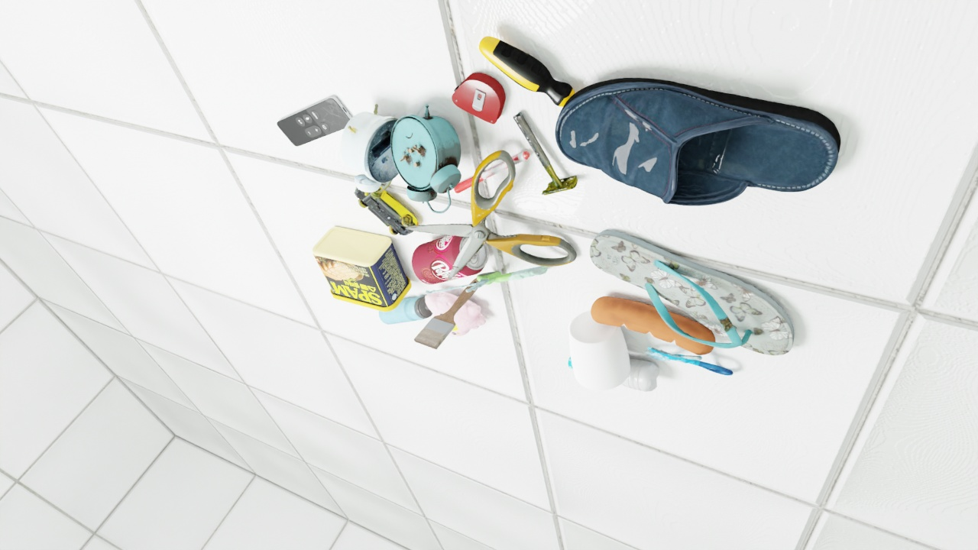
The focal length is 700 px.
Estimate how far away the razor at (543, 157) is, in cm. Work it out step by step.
Opposite edges: (521, 111), (553, 193)
Physical size across the view ≈ 10.0 cm
Size in the image = √((553 - 521)² + (193 - 111)²) = 88 px
Distance = focal length · physical size / size in the image = 700 · 10.0 / 88 = 79.5 cm
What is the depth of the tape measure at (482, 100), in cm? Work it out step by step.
Opposite edges: (455, 89), (501, 114)
Physical size across the view ≈ 5.8 cm
Size in the image = √((501 - 455)² + (114 - 89)²) = 52 px
Distance = focal length · physical size / size in the image = 700 · 5.8 / 52 = 78.1 cm
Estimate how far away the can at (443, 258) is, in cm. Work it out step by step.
Opposite edges: (411, 266), (488, 248)
Physical size across the view ≈ 11.2 cm
Size in the image = √((488 - 411)² + (266 - 248)²) = 79 px
Distance = focal length · physical size / size in the image = 700 · 11.2 / 79 = 99.2 cm
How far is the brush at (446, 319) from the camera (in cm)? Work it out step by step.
Opposite edges: (479, 281), (424, 345)
Physical size across the view ≈ 12.4 cm
Size in the image = √((479 - 424)² + (345 - 281)²) = 84 px
Distance = focal length · physical size / size in the image = 700 · 12.4 / 84 = 103.3 cm
